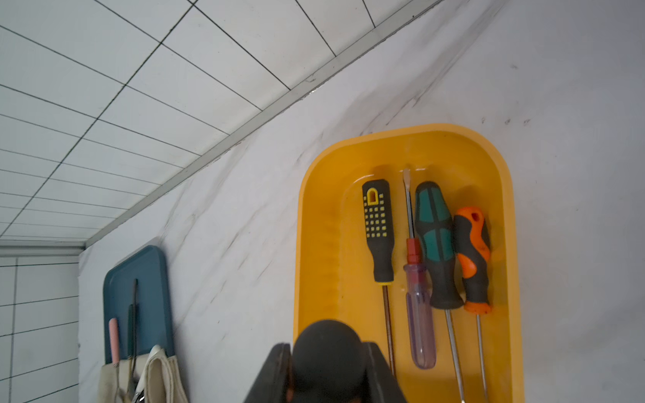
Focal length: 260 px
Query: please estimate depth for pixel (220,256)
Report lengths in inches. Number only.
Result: 15.4
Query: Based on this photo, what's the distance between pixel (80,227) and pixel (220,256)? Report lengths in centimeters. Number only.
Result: 45.3
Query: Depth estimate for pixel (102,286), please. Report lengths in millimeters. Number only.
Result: 598
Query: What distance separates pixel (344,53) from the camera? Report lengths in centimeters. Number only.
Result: 32.9
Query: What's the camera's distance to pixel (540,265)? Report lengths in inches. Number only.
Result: 7.7
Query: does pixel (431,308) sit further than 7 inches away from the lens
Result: yep
